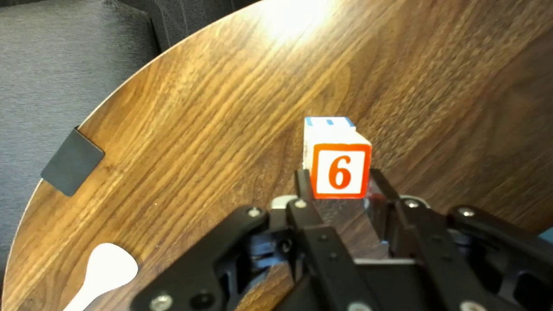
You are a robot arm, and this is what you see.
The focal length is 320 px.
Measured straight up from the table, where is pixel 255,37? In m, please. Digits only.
0.000
